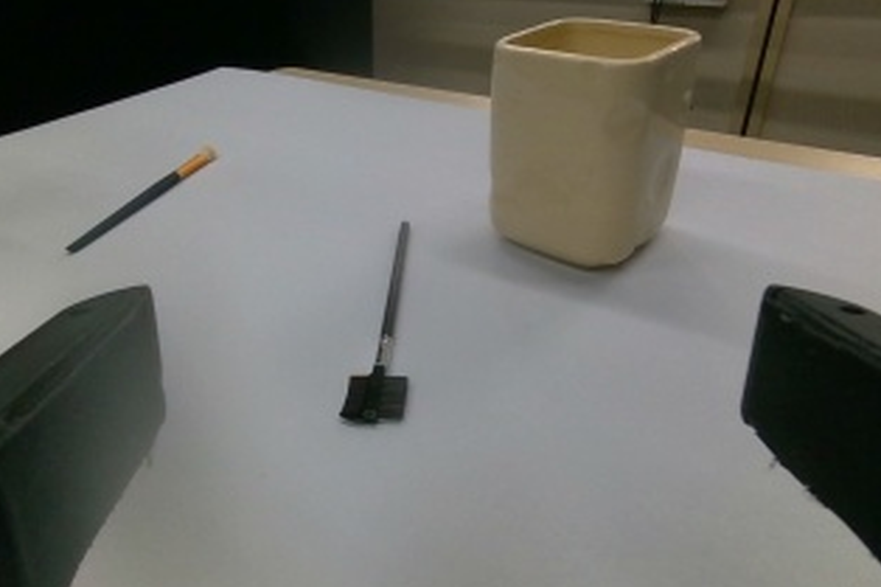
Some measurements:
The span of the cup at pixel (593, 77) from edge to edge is 3.8 inches.
